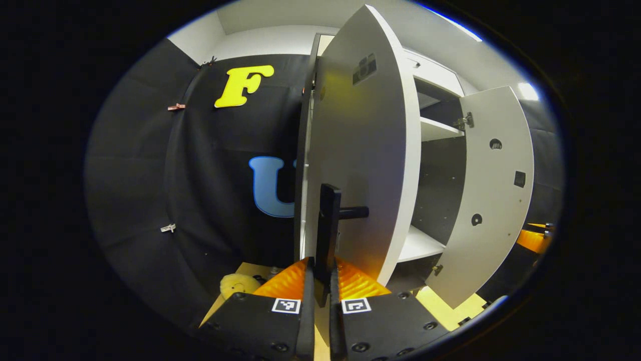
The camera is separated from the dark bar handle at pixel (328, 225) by 106 mm.
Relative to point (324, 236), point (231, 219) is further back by 551 mm.
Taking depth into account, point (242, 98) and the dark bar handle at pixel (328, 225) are 805 mm apart.
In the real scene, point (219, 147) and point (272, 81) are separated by 449 mm, point to point.
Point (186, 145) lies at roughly 575 mm from the camera.
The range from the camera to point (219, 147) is 620 mm.
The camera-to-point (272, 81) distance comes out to 625 mm.
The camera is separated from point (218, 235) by 652 mm.
